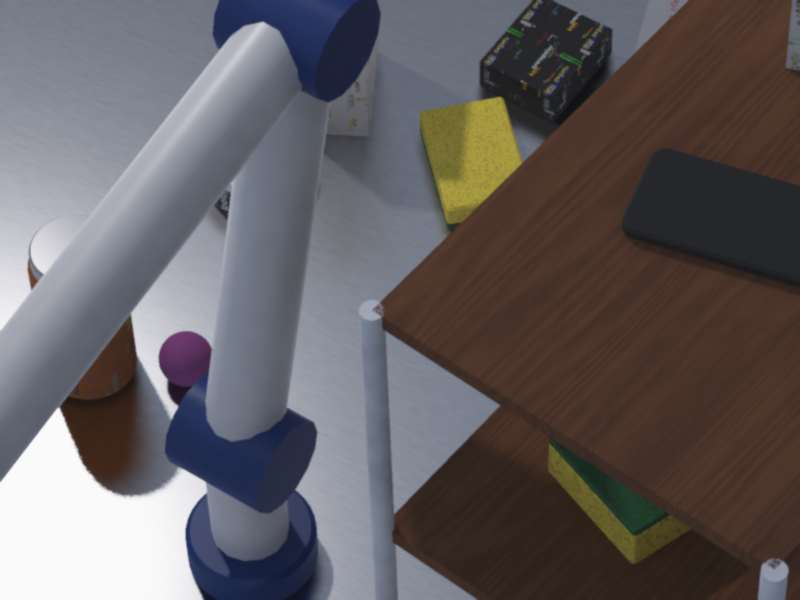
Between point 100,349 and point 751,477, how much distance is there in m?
0.41

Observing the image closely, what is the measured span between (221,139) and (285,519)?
17.62 inches

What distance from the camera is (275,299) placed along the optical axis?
2362mm

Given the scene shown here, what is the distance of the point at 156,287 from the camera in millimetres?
2753

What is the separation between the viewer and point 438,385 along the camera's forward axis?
2688mm

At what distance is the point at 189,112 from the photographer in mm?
2191

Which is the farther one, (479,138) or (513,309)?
(479,138)

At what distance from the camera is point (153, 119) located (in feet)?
9.38

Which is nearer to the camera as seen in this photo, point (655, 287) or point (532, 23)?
point (655, 287)

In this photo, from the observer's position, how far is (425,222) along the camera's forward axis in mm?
2786

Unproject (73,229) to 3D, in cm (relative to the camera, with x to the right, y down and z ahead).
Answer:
(-24.4, -5.3, 260.0)

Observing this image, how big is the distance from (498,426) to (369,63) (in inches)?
21.22

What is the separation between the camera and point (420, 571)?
8.483 ft

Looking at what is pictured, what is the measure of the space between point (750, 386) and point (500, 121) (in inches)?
30.31

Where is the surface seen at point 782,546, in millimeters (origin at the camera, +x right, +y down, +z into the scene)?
(221, 143, 2011)

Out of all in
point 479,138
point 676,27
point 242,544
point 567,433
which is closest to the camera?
point 567,433

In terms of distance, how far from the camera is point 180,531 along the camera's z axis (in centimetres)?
261.3
